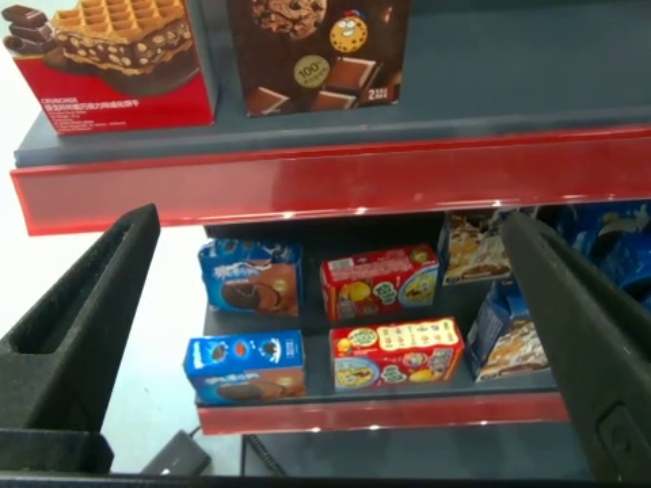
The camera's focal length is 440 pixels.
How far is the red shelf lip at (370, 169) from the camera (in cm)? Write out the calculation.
Real size ≈ 3.9 cm
Endpoints: (369, 145), (374, 213)
Size in the image = √((374 − 369)² + (213 − 145)²) = 68 px
Depth = focal length × real size ÷ size in the image = 440 × 3.9 ÷ 68 = 25.2 cm
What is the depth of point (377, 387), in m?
0.53
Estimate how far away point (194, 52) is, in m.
0.22
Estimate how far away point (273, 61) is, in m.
0.23
